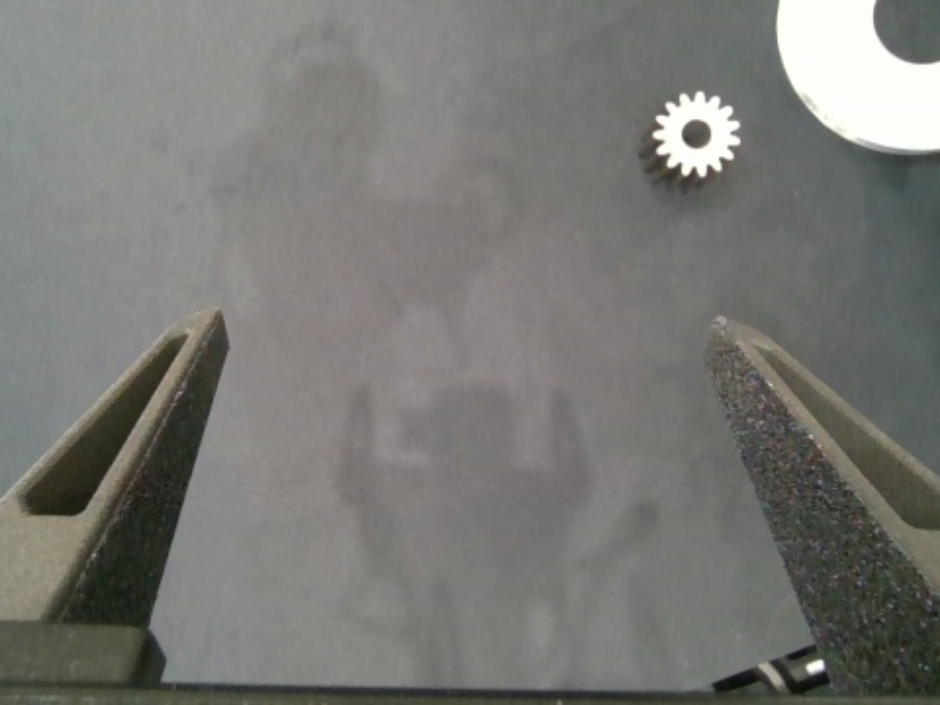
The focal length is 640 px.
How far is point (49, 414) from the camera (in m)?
0.354
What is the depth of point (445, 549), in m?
0.345
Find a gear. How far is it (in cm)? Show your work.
Position in the image: (694, 136)
Edge pixels: (681, 179), (707, 101)
Size in the image = sqrt((707 - 681)^2 + (179 - 101)^2) = 82 px
True size ≈ 4.2 cm
Depth = focal length * true size / size in the image = 640 * 4.2 / 82 = 32.8 cm
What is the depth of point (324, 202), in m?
0.351
